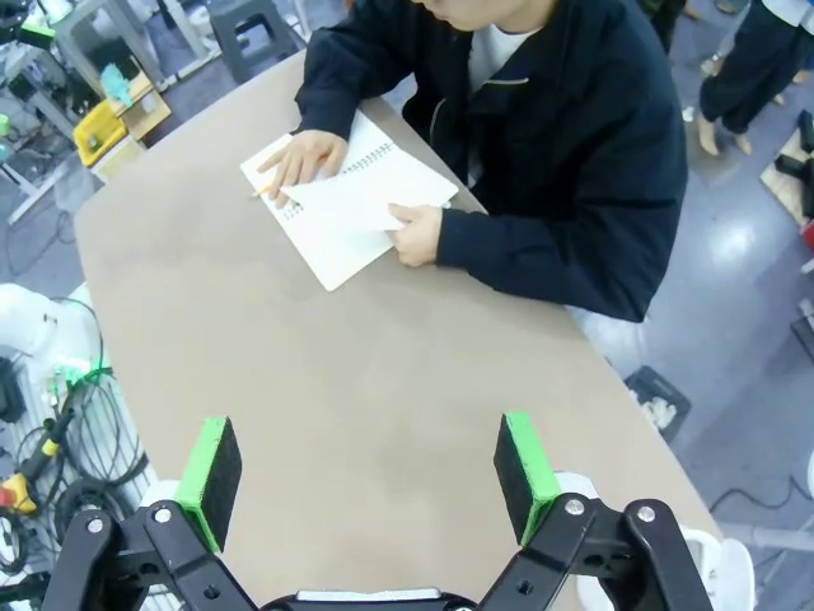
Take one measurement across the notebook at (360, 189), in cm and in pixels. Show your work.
Real size ≈ 21.6 cm
Opposite edges: (292, 242), (408, 154)
Apparent size = √((408 - 292)² + (242 - 154)²) = 146 px
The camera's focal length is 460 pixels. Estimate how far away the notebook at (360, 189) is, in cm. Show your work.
Distance from the camera = focal length × real size / apparent size = 460 × 21.6 / 146 = 68.1 cm
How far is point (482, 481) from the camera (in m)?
0.52
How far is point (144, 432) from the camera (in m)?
0.58
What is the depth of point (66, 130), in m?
1.73
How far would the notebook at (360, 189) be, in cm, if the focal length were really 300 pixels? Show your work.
Distance from the camera = focal length × real size / apparent size = 300 × 21.6 / 146 = 44.4 cm
